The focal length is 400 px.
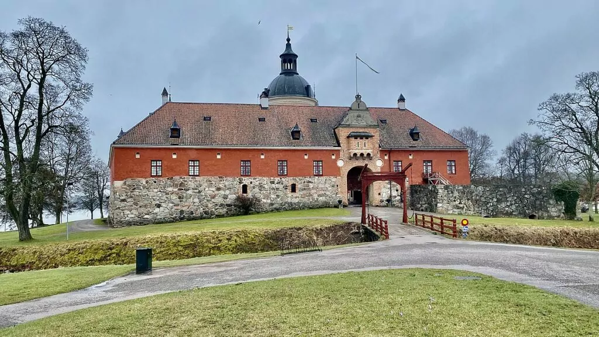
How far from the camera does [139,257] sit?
13852mm

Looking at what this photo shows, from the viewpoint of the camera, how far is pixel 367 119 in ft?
119

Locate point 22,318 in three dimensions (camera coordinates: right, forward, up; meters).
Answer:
(-5.84, 8.48, -3.16)

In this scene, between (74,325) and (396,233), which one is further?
(396,233)

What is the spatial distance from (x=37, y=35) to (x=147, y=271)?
18406mm

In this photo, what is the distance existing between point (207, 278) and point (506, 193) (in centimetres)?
2806

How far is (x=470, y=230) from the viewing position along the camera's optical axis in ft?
74.7

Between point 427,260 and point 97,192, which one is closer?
point 427,260

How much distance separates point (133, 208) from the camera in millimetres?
31859

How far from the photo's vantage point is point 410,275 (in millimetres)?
10359

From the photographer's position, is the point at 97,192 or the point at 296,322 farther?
the point at 97,192

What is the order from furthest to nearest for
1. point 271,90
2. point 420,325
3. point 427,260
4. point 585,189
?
point 271,90, point 585,189, point 427,260, point 420,325

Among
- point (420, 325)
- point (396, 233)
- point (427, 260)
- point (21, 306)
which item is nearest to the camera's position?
point (420, 325)

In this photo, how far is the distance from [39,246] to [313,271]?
18.5 meters

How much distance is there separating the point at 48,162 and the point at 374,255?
25709 millimetres

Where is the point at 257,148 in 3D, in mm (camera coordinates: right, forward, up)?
(-3682, 34906, 1701)

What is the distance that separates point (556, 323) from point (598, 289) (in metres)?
2.98

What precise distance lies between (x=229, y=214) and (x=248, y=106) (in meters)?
11.3

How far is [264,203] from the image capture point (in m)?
34.8

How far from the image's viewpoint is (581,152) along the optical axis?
29.2 m

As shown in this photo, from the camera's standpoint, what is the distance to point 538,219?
102 ft

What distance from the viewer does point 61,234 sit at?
27656 mm

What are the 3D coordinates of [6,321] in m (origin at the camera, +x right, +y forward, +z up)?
(-6.05, 8.30, -3.16)
